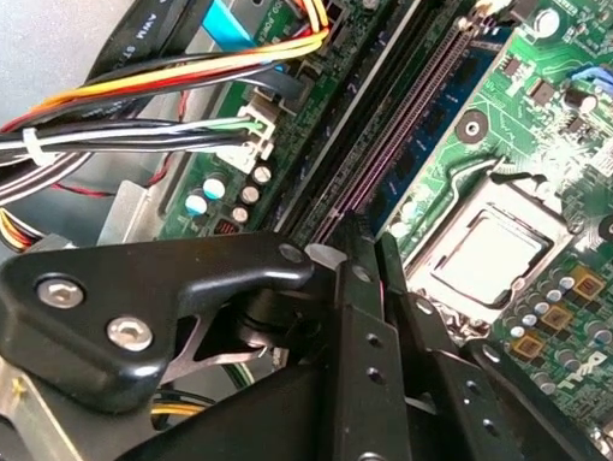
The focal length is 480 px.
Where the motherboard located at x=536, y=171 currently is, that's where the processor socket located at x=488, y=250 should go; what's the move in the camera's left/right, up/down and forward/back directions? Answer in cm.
1.5 centimeters right, 2.9 centimeters up and 1.1 centimeters back.
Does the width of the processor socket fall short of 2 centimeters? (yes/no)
No.
